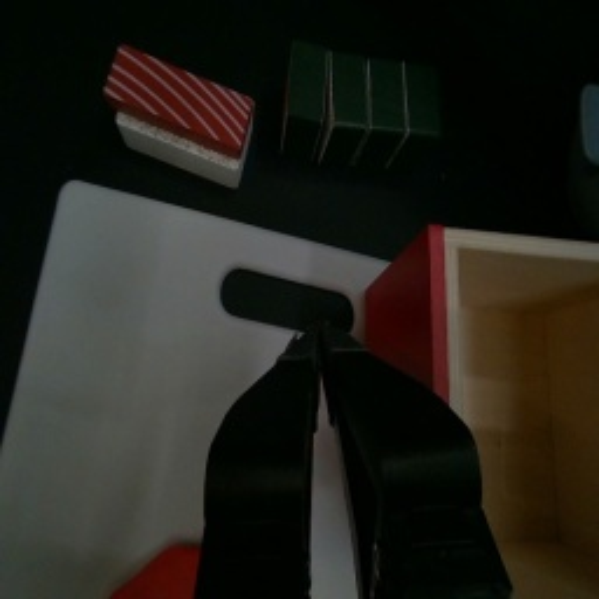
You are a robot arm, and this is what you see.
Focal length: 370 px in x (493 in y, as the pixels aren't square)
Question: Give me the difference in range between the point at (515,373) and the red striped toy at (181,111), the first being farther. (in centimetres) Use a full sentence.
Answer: Relative to the camera, the point at (515,373) is deeper than the red striped toy at (181,111) by 3.5 centimeters.

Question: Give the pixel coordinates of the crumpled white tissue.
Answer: The camera can't see the crumpled white tissue from here.

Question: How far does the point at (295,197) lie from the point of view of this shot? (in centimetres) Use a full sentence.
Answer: The point at (295,197) is at a depth of 26.8 centimeters.

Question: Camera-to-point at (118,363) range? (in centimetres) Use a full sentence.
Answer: From the viewpoint of this photo, the point at (118,363) is 23.0 centimeters away.

